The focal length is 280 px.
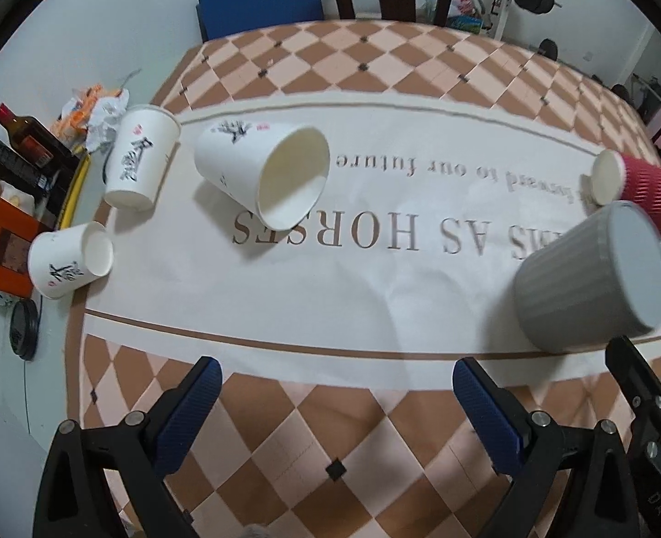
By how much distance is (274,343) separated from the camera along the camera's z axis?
0.657ft

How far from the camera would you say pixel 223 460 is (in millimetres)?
175

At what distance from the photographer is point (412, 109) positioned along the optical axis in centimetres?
25.5

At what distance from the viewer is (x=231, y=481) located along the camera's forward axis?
0.553ft

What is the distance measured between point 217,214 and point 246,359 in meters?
0.130

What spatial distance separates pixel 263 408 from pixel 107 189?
249mm

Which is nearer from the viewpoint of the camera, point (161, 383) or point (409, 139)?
point (161, 383)

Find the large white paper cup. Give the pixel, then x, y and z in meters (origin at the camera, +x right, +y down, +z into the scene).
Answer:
(260, 174), at (-0.043, -0.058, 0.164)

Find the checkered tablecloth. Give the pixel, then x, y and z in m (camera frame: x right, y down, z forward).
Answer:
(334, 447), at (0.002, 0.128, 0.174)

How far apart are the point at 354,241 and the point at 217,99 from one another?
0.875 feet

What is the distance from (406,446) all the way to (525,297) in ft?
0.458

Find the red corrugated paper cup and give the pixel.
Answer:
[641,190]

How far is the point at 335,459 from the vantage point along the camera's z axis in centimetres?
17.1

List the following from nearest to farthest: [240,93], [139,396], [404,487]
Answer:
[404,487], [139,396], [240,93]

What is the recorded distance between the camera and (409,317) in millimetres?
197

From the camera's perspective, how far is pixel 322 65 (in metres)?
0.291

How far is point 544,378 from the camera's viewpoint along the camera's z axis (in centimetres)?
16.9

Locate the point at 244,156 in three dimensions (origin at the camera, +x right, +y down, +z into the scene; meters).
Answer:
(-0.056, -0.074, 0.168)

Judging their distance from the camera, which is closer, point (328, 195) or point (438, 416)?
point (438, 416)

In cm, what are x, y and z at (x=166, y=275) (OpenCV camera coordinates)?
(-15.0, 0.5, 22.6)
